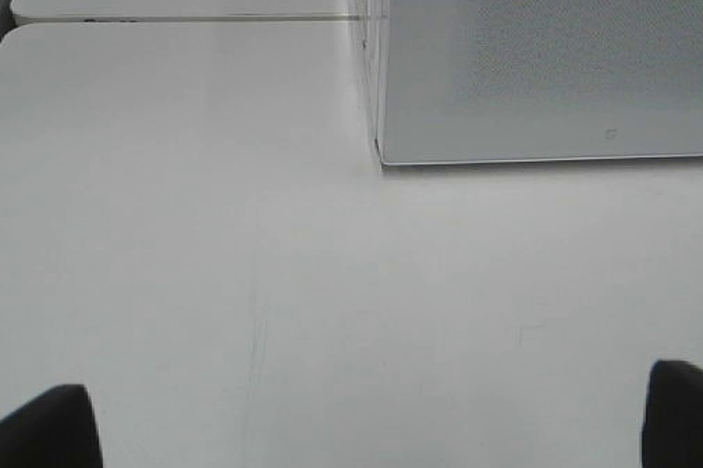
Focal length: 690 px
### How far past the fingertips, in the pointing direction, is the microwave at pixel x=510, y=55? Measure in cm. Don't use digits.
Thirty-nine centimetres

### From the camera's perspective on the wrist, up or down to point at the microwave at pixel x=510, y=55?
Up

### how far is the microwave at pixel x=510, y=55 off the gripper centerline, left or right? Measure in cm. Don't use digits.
Right ten centimetres

